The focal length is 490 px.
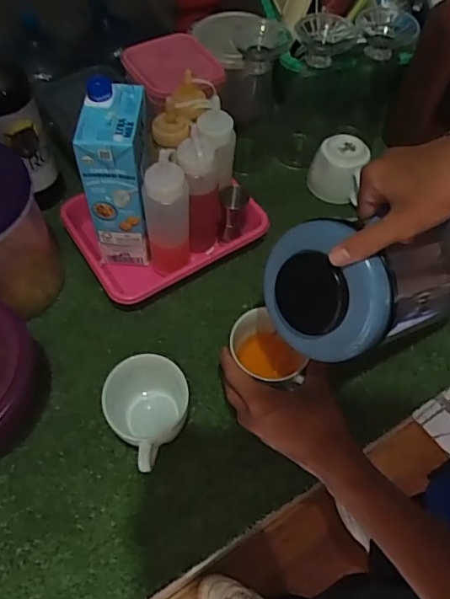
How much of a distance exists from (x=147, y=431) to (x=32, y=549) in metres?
0.14

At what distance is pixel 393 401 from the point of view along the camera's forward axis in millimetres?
547

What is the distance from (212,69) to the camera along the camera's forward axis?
0.62 meters

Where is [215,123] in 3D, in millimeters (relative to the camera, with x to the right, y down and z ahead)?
(-11, -194, 533)

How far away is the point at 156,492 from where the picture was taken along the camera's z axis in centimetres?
48.0

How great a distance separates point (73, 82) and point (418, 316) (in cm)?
52.3

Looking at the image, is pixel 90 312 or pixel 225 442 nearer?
pixel 225 442

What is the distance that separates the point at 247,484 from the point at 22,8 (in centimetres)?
148.8

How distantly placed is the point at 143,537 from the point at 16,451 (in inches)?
6.04

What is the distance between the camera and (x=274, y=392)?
1.500 feet

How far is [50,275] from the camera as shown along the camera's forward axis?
0.56 metres

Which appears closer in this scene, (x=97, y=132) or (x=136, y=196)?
(x=97, y=132)

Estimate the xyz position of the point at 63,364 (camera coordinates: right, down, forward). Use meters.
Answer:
(-0.181, 0.072, 0.546)

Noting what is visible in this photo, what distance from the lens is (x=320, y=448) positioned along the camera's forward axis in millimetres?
406

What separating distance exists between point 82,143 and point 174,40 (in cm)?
28.4

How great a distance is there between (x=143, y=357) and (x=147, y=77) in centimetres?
36.6

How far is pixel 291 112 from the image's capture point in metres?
0.76

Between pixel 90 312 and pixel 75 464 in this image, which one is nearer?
pixel 75 464

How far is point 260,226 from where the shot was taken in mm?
618

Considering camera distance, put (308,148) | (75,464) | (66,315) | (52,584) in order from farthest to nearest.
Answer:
1. (308,148)
2. (66,315)
3. (75,464)
4. (52,584)

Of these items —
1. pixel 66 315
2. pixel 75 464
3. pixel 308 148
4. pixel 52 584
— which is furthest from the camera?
pixel 308 148

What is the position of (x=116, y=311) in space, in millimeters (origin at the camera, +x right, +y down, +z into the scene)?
(-129, 14, 579)

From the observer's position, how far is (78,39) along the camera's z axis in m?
1.52
